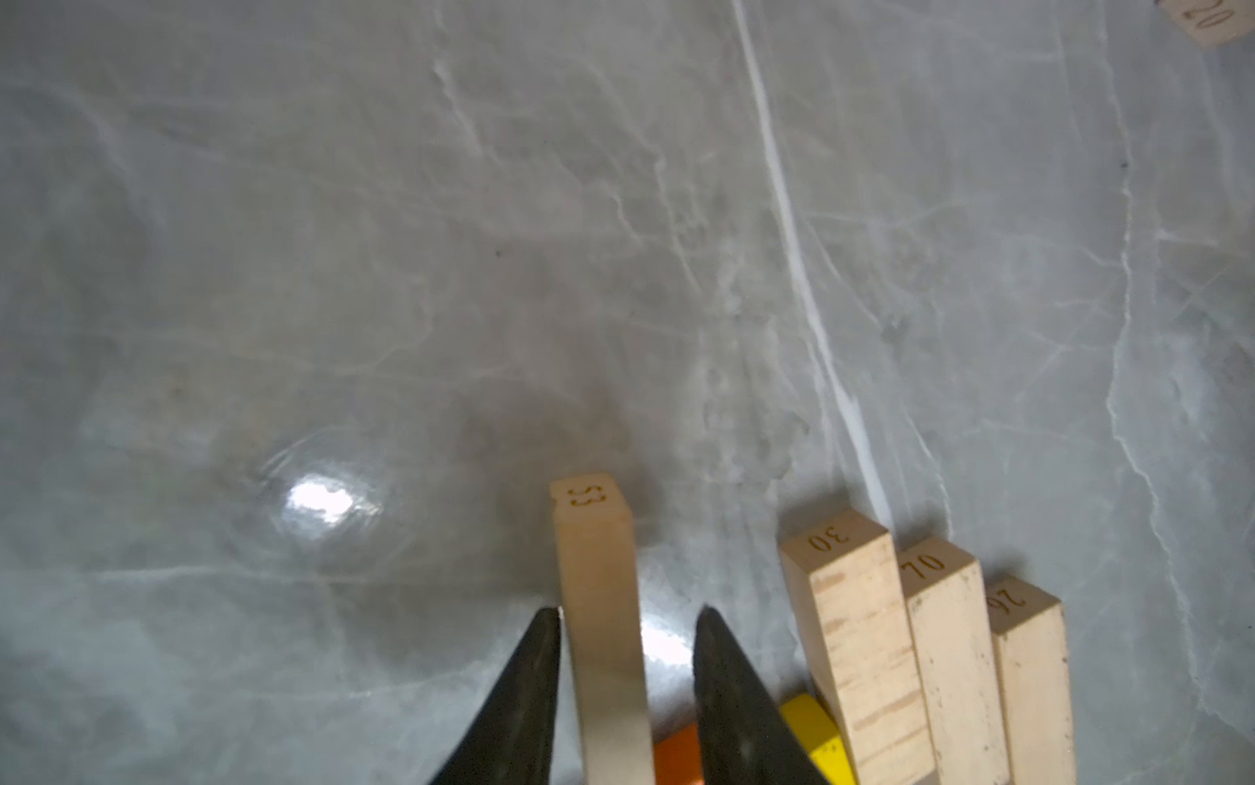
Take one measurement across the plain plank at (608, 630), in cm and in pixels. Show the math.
Real span ≈ 1.5 cm
Edges: (566, 634), (640, 627)
Span in the image = √((640 − 566)² + (634 − 627)²) = 74 px
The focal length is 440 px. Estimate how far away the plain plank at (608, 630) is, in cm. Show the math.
Depth = focal length × real span / span in the image = 440 × 1.5 / 74 = 8.9 cm
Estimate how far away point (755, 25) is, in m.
0.101
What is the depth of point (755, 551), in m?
0.121
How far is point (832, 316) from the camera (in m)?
0.115
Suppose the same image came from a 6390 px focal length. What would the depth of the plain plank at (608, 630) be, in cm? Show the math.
Depth = focal length × real span / span in the image = 6390 × 1.5 / 74 = 129.5 cm
